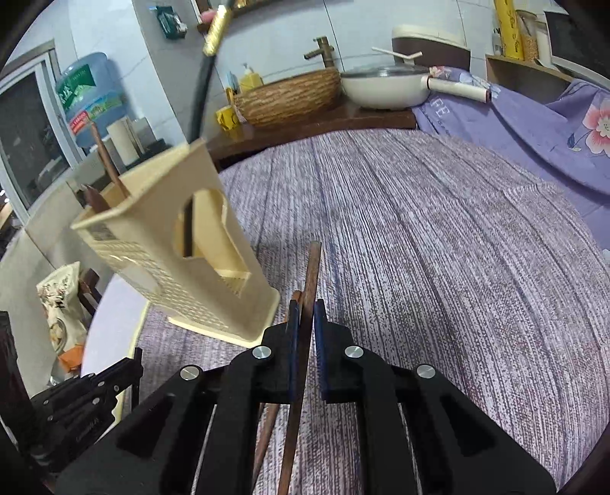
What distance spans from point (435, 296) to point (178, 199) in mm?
195

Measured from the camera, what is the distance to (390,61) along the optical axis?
72.0cm

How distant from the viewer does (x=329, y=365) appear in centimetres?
7.4

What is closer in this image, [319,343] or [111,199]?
[319,343]

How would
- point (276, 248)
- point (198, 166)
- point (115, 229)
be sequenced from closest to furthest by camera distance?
point (115, 229) < point (198, 166) < point (276, 248)

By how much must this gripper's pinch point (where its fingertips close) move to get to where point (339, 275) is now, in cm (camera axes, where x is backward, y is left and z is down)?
(-8.8, -3.2, -0.9)

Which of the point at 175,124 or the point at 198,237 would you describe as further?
the point at 175,124

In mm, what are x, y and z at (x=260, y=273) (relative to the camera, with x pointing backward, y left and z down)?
(-191, 36, 23)

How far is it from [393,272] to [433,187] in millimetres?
143

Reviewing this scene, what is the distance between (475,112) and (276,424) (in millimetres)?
708

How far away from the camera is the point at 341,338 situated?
0.087 m

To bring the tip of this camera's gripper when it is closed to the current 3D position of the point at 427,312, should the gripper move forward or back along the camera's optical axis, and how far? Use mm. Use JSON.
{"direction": "forward", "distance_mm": 34}

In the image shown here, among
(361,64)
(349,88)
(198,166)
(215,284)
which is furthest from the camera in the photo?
(361,64)

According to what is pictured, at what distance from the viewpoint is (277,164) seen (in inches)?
17.24

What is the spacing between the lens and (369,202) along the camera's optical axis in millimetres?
279

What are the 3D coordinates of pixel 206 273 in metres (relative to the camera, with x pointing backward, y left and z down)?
(-0.130, 0.058, 0.017)

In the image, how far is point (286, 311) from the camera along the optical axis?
0.205 m

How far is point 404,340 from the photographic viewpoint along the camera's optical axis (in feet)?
0.509

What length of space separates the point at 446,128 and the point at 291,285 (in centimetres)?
58.1

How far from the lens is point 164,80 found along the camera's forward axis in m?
0.600

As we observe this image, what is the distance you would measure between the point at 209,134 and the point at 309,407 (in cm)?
104.7

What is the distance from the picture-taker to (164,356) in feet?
0.648

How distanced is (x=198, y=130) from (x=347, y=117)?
1.922 feet

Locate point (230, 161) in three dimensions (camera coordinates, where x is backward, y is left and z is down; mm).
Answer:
(-789, 271, -309)

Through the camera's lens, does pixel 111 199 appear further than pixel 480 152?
No

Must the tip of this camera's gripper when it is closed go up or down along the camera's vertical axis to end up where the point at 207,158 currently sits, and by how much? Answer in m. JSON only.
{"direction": "up", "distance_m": 0.087}

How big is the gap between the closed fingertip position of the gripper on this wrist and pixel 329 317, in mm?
68
